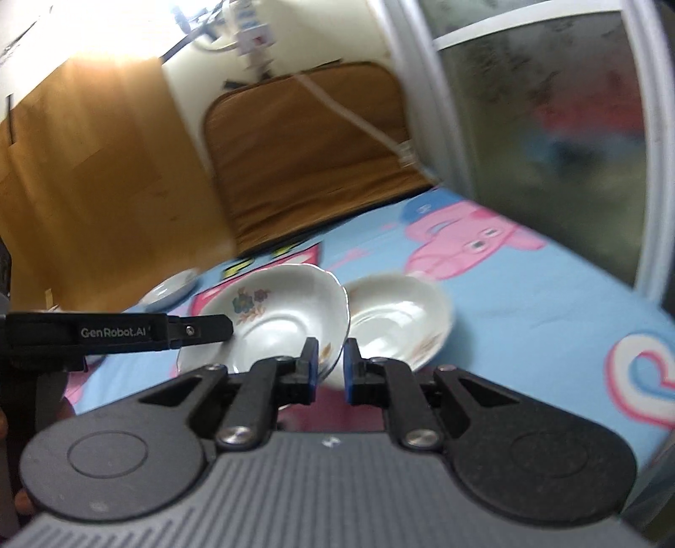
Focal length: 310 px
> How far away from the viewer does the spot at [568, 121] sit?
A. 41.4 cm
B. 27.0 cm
B. 27.0 cm
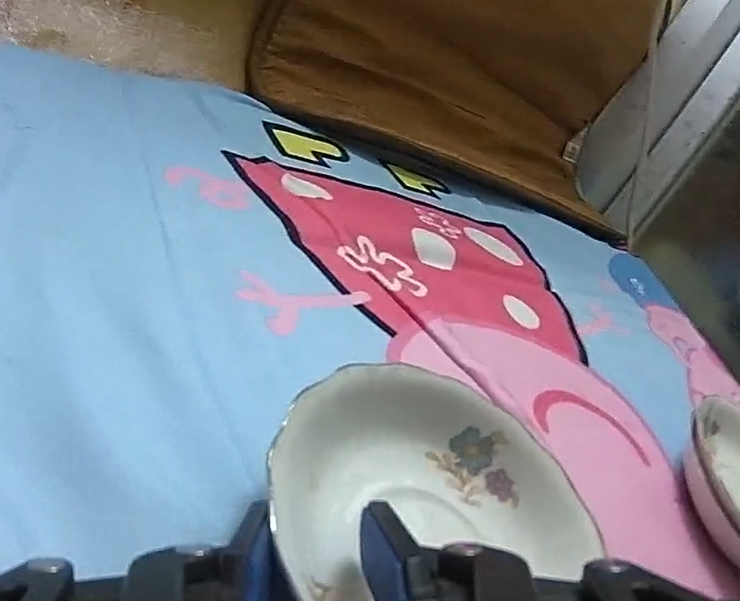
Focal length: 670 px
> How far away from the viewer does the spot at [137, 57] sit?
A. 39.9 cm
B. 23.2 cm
A. 39.9 cm
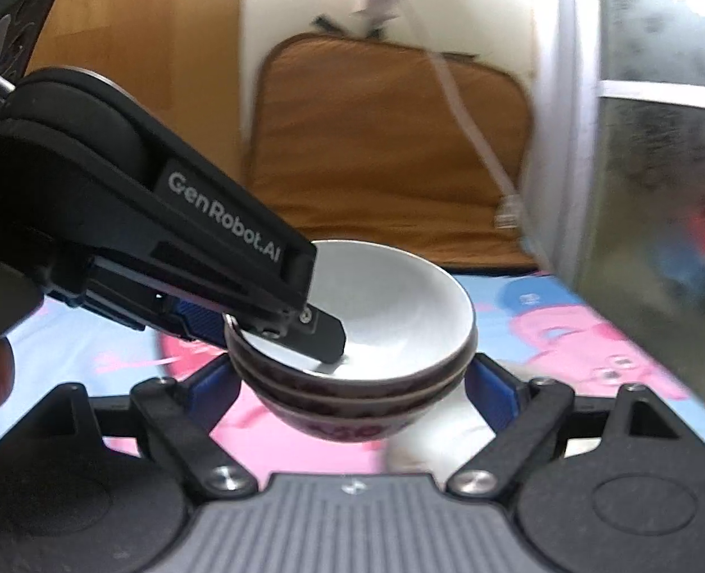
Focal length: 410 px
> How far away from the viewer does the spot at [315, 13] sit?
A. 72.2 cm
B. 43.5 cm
B. 43.5 cm
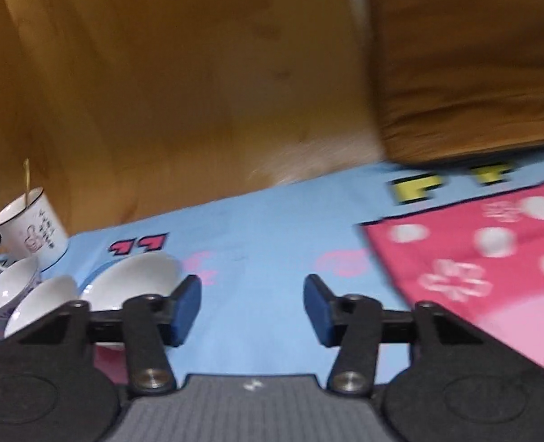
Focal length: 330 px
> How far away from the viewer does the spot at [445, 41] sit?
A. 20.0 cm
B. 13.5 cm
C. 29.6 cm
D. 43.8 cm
C. 29.6 cm
